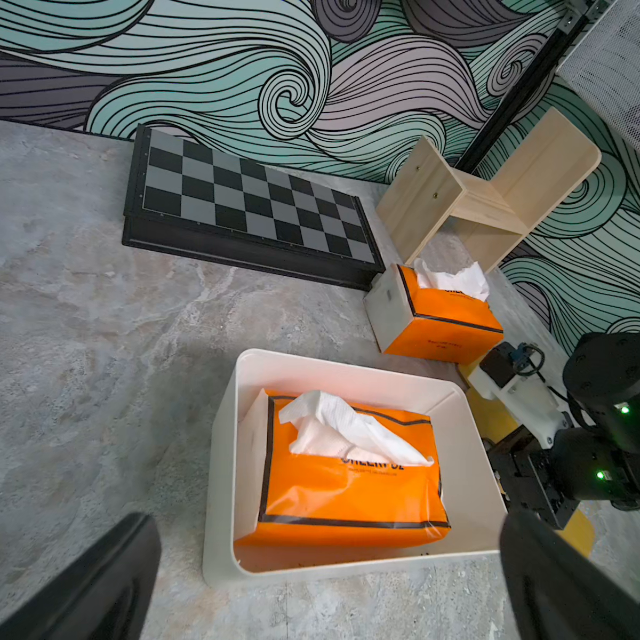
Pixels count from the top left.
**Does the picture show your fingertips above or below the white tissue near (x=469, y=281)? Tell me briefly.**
In the picture, the fingertips are below the white tissue near (x=469, y=281).

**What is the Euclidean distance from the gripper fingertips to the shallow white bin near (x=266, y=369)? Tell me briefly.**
Approximately 180 mm.

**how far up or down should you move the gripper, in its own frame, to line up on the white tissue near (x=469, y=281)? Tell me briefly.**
Move the gripper 69 mm down.

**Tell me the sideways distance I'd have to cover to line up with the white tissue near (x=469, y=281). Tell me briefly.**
177 mm to the right, more or less.

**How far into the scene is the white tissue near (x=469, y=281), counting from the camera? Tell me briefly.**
The depth is 452 mm.

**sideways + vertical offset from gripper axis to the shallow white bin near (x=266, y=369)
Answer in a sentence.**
The gripper should go 47 mm to the left and 60 mm down.

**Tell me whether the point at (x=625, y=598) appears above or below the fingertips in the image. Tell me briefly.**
In the image, the point at (x=625, y=598) is below the fingertips.

